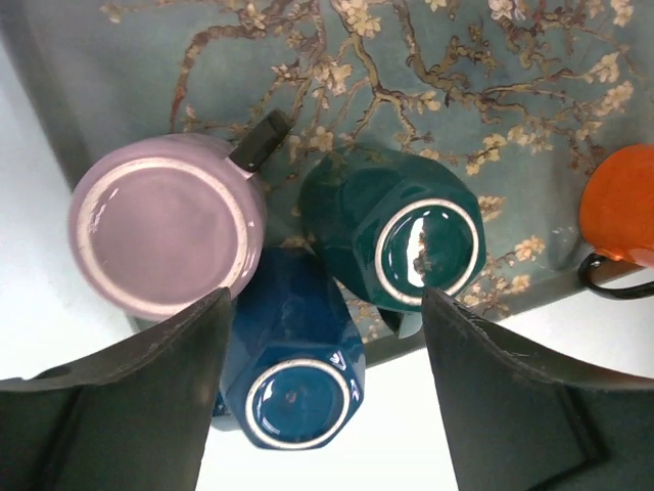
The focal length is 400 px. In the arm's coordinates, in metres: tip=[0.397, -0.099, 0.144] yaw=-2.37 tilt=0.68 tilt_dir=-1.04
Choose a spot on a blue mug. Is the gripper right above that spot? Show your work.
Blue mug: at (291, 381)
Where the gripper would land: (291, 233)
Gap right in the picture ≈ -0.011 m
Gap up in the picture ≈ -0.045 m
Picture right, in the arm's axes = (cos(yaw), sin(yaw)) = (cos(-2.37), sin(-2.37)) = (-0.717, -0.697)
Picture up, in the arm's axes = (-sin(yaw), cos(yaw)) = (0.697, -0.717)
Move = gap right × picture right + gap up × picture up = -0.011 × (-0.717, -0.697) + (-0.045) × (0.697, -0.717) = (-0.023, 0.040) m
Target = tip + move = (0.397, -0.099) + (-0.023, 0.040) = (0.374, -0.059) m
Distance to move = √((-0.023)² + 0.040²) = 0.046 m
Lined up (within 0.02 m)? 0.046 ≥ 0.02, so no
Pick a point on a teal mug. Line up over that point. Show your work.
Teal mug: at (391, 222)
Where the gripper would land: (291, 233)
Gap right in the picture ≈ 0.030 m
Gap up in the picture ≈ 0.025 m
Picture right, in the arm's axes = (cos(yaw), sin(yaw)) = (cos(-2.37), sin(-2.37)) = (-0.717, -0.697)
Picture up, in the arm's axes = (-sin(yaw), cos(yaw)) = (0.697, -0.717)
Move = gap right × picture right + gap up × picture up = 0.030 × (-0.717, -0.697) + 0.025 × (0.697, -0.717) = (-0.004, -0.039) m
Target = tip + move = (0.397, -0.099) + (-0.004, -0.039) = (0.393, -0.138) m
Distance to move = √((-0.004)² + (-0.039)²) = 0.039 m
Lined up already (within 0.02 m)? 0.039 ≥ 0.02, so no
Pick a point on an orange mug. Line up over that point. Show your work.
Orange mug: at (616, 215)
Where the gripper would land: (291, 233)
Gap right in the picture ≈ 0.229 m
Gap up in the picture ≈ 0.010 m
Picture right, in the arm's axes = (cos(yaw), sin(yaw)) = (cos(-2.37), sin(-2.37)) = (-0.717, -0.697)
Picture up, in the arm's axes = (-sin(yaw), cos(yaw)) = (0.697, -0.717)
Move = gap right × picture right + gap up × picture up = 0.229 × (-0.717, -0.697) + 0.010 × (0.697, -0.717) = (-0.157, -0.167) m
Target = tip + move = (0.397, -0.099) + (-0.157, -0.167) = (0.240, -0.266) m
Distance to move = √((-0.157)² + (-0.167)²) = 0.229 m
Lined up already (within 0.02 m)? 0.229 ≥ 0.02, so no
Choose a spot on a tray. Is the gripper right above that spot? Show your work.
Tray: at (516, 92)
Where the gripper would land: (291, 233)
Gap right in the picture ≈ 0.159 m
Gap up in the picture ≈ 0.095 m
Picture right, in the arm's axes = (cos(yaw), sin(yaw)) = (cos(-2.37), sin(-2.37)) = (-0.717, -0.697)
Picture up, in the arm's axes = (-sin(yaw), cos(yaw)) = (0.697, -0.717)
Move = gap right × picture right + gap up × picture up = 0.159 × (-0.717, -0.697) + 0.095 × (0.697, -0.717) = (-0.048, -0.179) m
Target = tip + move = (0.397, -0.099) + (-0.048, -0.179) = (0.349, -0.278) m
Distance to move = √((-0.048)² + (-0.179)²) = 0.185 m
Lined up (within 0.02 m)? 0.185 ≥ 0.02, so no
